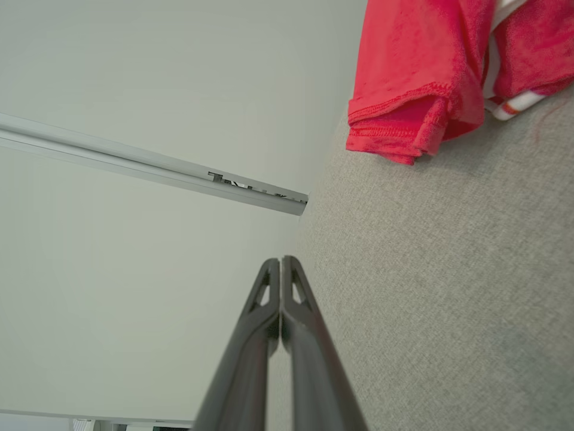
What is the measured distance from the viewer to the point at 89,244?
2.495 ft

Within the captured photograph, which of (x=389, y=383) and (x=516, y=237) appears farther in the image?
(x=389, y=383)

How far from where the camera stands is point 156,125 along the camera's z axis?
26.91 inches

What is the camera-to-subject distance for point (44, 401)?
2.753ft

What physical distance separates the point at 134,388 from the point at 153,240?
59.1 cm

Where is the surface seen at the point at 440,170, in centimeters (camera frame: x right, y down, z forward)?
(11.1, -3.2, 22.3)

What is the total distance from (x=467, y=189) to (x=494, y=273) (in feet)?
0.196

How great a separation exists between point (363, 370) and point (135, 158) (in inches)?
27.02

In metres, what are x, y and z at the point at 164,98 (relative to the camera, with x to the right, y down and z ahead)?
(-0.273, -0.257, 0.666)

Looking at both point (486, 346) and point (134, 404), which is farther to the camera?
point (134, 404)

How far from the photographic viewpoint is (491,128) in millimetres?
193

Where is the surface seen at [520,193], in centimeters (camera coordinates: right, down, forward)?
(12.4, -1.2, 16.1)

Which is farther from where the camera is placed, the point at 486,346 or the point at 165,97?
the point at 165,97

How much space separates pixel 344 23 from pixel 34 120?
0.707 meters

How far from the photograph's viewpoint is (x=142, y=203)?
745 mm

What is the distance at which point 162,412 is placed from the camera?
3.385 feet

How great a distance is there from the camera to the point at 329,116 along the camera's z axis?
0.728 metres

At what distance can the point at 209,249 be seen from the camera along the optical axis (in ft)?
2.677

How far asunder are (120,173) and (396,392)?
74.0 cm

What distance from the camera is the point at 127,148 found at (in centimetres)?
69.0

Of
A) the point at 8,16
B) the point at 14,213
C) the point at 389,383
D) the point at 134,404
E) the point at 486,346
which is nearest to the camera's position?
the point at 486,346

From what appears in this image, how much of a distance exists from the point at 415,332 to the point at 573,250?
9.9cm

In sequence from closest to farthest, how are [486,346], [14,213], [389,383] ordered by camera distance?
[486,346] < [389,383] < [14,213]
